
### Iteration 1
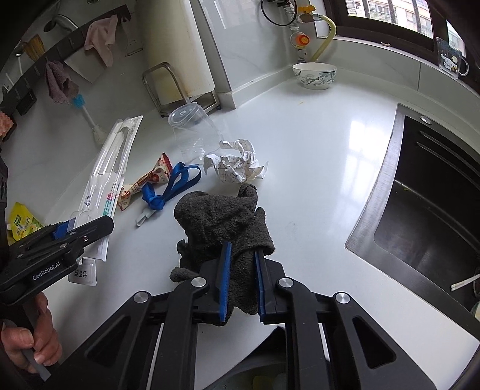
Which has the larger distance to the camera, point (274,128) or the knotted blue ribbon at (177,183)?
Point (274,128), I'd say.
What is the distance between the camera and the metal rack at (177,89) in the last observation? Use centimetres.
Depth: 33.9 cm.

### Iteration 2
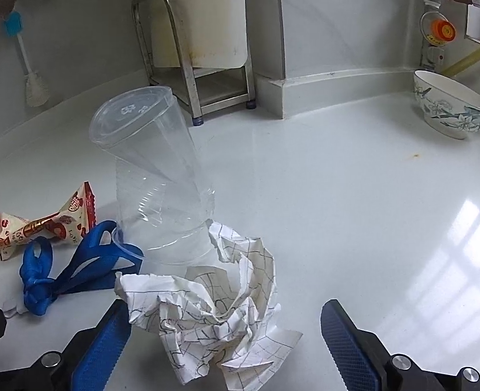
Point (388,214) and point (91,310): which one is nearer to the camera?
The closer one is point (91,310).
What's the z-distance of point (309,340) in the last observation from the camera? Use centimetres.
12.0 cm or so.

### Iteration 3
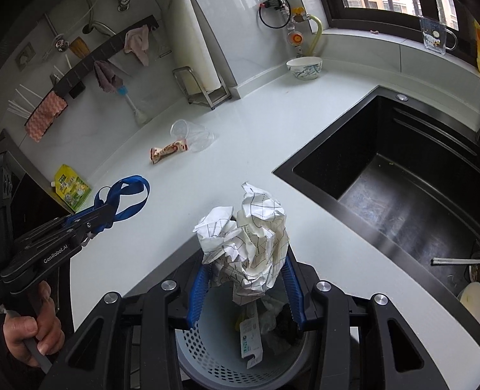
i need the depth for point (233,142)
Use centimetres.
42.3 cm, roughly.
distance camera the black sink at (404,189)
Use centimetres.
It's 39.3 cm away.
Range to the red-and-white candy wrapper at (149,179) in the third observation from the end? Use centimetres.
Depth: 26.6 cm.
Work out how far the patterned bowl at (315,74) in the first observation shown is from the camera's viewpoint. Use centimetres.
I'd say 32.6 cm.
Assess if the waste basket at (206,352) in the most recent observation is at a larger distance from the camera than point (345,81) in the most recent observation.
No
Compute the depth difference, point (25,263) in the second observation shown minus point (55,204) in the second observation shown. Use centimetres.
Looks like -8.2 cm.
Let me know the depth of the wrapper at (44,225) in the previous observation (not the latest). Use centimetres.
About 16.3 cm from the camera.
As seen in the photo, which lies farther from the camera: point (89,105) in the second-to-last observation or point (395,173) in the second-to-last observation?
It would be point (89,105) in the second-to-last observation.
